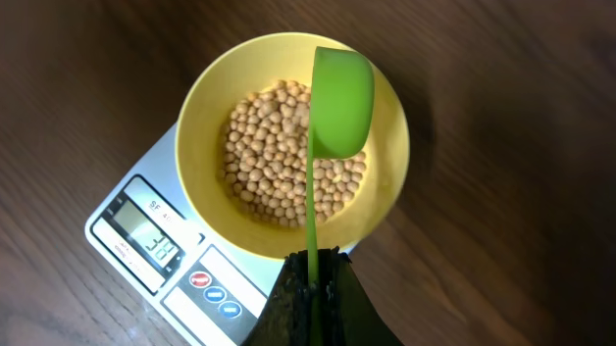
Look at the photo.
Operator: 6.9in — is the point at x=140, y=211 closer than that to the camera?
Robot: No.
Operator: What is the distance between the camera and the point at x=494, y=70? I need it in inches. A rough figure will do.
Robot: 10in.
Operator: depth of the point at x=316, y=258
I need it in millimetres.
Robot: 86mm.
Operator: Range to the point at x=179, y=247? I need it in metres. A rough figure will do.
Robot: 0.22m.
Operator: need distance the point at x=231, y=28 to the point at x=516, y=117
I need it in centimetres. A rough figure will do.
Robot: 24cm.
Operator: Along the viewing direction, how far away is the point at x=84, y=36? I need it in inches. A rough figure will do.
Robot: 10in.
